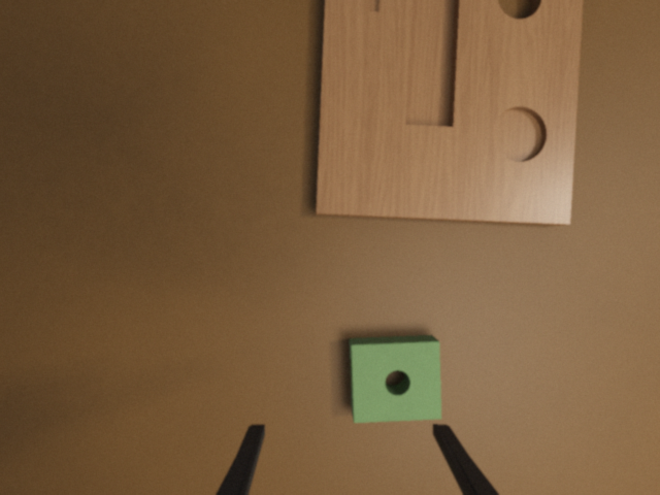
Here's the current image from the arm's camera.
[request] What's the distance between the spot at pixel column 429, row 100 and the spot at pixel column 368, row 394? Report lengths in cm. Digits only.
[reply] 22.3
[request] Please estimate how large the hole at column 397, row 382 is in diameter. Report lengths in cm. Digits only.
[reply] 1.8
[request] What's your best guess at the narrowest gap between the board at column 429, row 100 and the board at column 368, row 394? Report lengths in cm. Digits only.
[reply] 8.9
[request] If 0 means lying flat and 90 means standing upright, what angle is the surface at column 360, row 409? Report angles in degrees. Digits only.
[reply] 0
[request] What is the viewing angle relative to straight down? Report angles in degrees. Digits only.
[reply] 2
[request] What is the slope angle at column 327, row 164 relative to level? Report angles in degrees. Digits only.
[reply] 0
